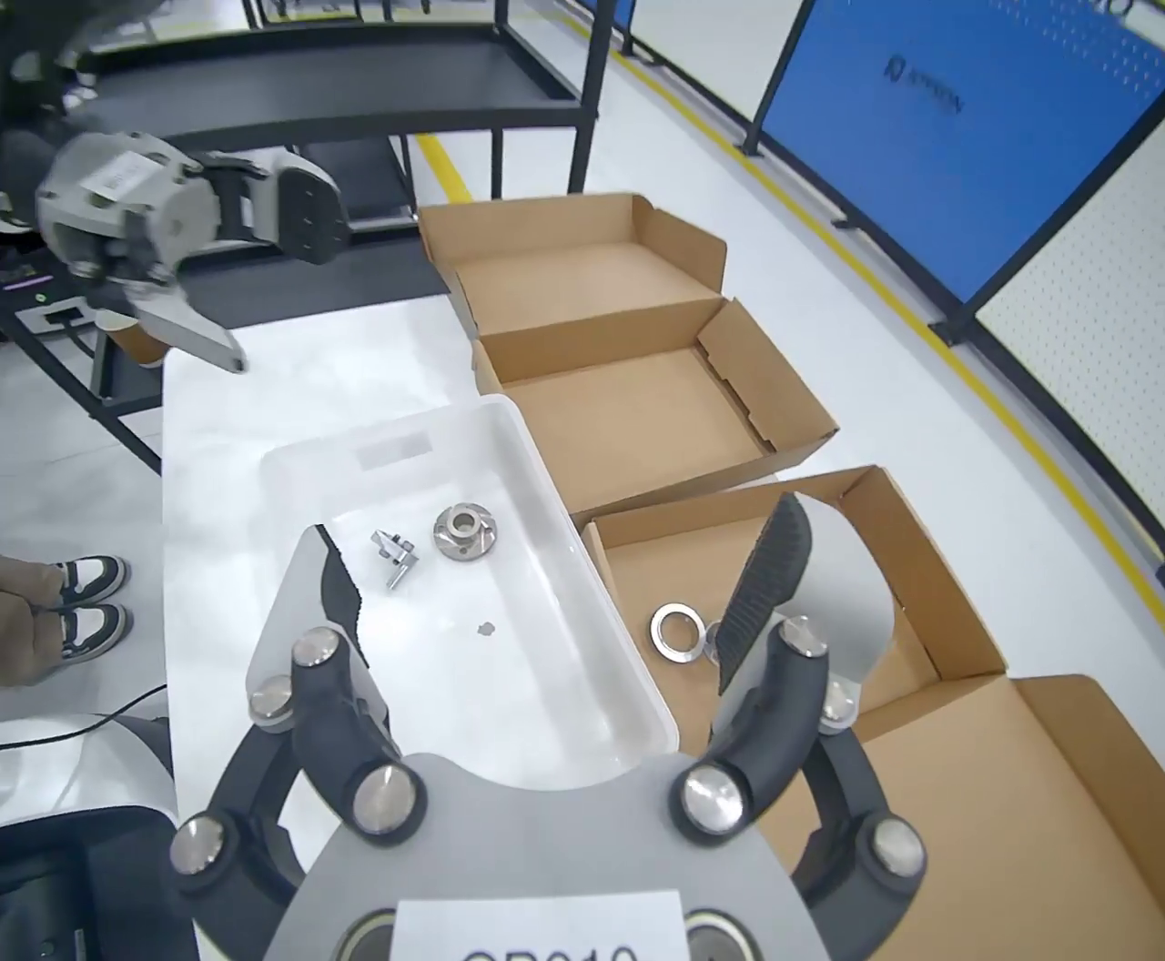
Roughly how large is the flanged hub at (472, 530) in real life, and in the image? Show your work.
Physical span: about 5.4 cm
Edge pixels: (434, 536), (496, 528)
Span in pixels = sqrt((496 - 434)^2 + (536 - 528)^2) = 63 px
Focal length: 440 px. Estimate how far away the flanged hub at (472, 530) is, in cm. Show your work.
Distance from the camera = focal length * physical span / span in pixels = 440 * 5.4 / 63 = 37.7 cm
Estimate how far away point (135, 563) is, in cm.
91.8
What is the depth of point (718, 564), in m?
0.405
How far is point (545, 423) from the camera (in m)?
0.460
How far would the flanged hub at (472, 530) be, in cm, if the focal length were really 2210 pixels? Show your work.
Distance from the camera = focal length * physical span / span in pixels = 2210 * 5.4 / 63 = 189.4 cm
